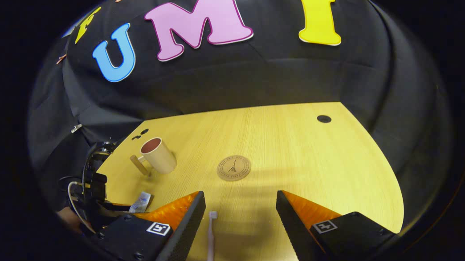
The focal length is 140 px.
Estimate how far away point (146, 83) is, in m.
0.538
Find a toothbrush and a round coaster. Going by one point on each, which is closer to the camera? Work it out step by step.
Toothbrush: pixel (212, 213), depth ≈ 25.5 cm
Round coaster: pixel (234, 167), depth ≈ 35.8 cm
Depths: 25.5 < 35.8
Closer to the camera: toothbrush
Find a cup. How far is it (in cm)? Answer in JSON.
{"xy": [155, 151], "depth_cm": 34.2}
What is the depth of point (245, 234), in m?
0.202
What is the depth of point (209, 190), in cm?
31.1
